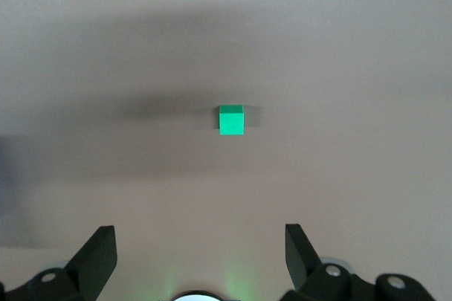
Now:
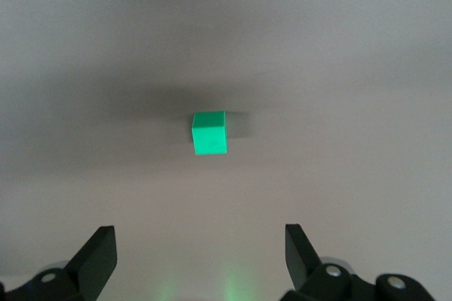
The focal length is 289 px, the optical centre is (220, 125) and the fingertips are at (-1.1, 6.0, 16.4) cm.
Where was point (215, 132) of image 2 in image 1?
[236, 117]
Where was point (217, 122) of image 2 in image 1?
[238, 110]
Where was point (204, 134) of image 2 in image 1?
[228, 119]
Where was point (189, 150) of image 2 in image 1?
[212, 134]
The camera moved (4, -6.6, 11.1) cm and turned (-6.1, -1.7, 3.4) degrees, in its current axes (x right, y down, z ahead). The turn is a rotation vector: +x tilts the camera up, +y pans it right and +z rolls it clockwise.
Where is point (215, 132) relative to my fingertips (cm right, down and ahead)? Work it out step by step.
Match in image 1: (236, 117)
Lens distortion: small
Without the rotation = (236, 117) rotated by (6.1, 1.7, -3.4) degrees = (243, 85)
Disparity in y = 85 − 132 = -47 px
Pixels from centre = 85 − 125 = -40 px
Depth = (focal length × move down − pixels from centre × move ahead) / disparity = (289 × (-6.6) − (-40) × 11.1) / (-47) = (-1907.4 − (-444)) / (-47) = -1463.4 / (-47) = 31.1 cm
Right of the camera = (x − centre x) × depth / focal length = (215 − 220) × 31.1 / 289 = -0.5 cm
Down from the camera = (y − centre y) × depth / focal length = (132 − 125) × 31.1 / 289 = 0.8 cm
Offset = (right, down, depth) − fingertips = (-0.5, 0.8, 31.1) − (-1.1, 6.0, 16.4) = (0.6, -5.2, 14.7) cm
If I closed now, would that point be between the fingertips? no
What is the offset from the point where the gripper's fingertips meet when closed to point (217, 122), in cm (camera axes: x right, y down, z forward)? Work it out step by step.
Match in image 1: (238, 110)
Lens distortion: small
Without the rotation = (238, 110) rotated by (6.1, 1.7, -3.4) degrees = (245, 77)
Disparity in y = 77 − 122 = -45 px
Pixels from centre = 77 − 125 = -48 px
Depth = (focal length × move down − pixels from centre × move ahead) / disparity = (289 × (-6.6) − (-48) × 11.1) / (-45) = (-1907.4 − (-532.8)) / (-45) = -1374.6 / (-45) = 30.5 cm
Right of the camera = (x − centre x) × depth / focal length = (217 − 220) × 30.5 / 289 = -0.3 cm
Down from the camera = (y − centre y) × depth / focal length = (122 − 125) × 30.5 / 289 = -0.3 cm
Offset = (right, down, depth) − fingertips = (-0.3, -0.3, 30.5) − (-1.1, 6.0, 16.4) = (0.8, -6.3, 14.1) cm
If I closed now, would that point be between the fingertips? no
